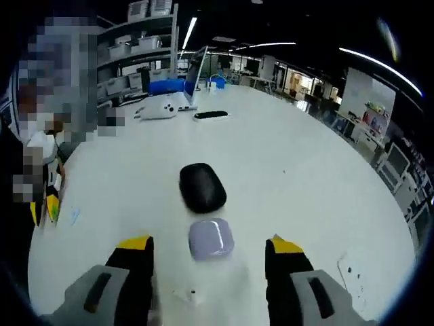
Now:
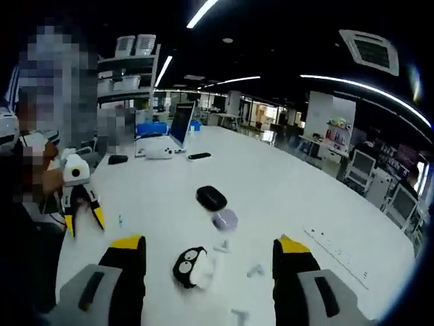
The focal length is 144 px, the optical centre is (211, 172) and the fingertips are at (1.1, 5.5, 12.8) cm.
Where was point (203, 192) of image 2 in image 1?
[186, 176]
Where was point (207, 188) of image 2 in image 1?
[197, 169]
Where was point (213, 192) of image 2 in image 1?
[203, 178]
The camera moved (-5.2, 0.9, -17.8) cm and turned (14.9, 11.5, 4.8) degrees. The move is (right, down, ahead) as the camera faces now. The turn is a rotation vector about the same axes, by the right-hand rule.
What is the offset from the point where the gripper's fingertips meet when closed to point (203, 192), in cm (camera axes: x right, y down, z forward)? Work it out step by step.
In image 1: (186, 176)
Lens distortion: small
Without the rotation = (186, 176) rotated by (-14.9, -11.5, -4.8) degrees = (155, 220)
Shift in x = 155 - 203 = -48 px
Pixels from centre = 155 - 211 = -56 px
Depth = (focal length × move right - pixels from centre × move ahead) / shift = (144 × (-5.2) - (-56) × (-17.8)) / (-48) = (-748.8 - 996.8) / (-48) = -1745.6 / (-48) = 36.4 cm
Right of the camera = (x - centre x) × depth / focal length = (203 - 211) × 36.4 / 144 = -2.0 cm
Down from the camera = (y - centre y) × depth / focal length = (192 - 172) × 36.4 / 144 = 5.1 cm
Offset = (right, down, depth) - fingertips = (-2.0, 5.1, 36.4) - (1.1, 5.5, 12.8) = (-3.1, -0.4, 23.6) cm
Between the fingers? no
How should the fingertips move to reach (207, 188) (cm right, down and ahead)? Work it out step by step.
In image 1: (197, 169)
Lens distortion: small
Without the rotation = (197, 169) rotated by (-14.9, -11.5, -4.8) degrees = (167, 210)
Shift in x = 167 - 207 = -40 px
Pixels from centre = 167 - 211 = -44 px
Depth = (focal length × move right - pixels from centre × move ahead) / shift = (144 × (-5.2) - (-44) × (-17.8)) / (-40) = (-748.8 - 783.2) / (-40) = -1532 / (-40) = 38.3 cm
Right of the camera ≈ -1.0 cm
Down from the camera ≈ 4.4 cm
Offset = (right, down, depth) - fingertips = (-1.0, 4.4, 38.3) - (1.1, 5.5, 12.8) = (-2.1, -1.1, 25.5) cm
Between the fingers? no
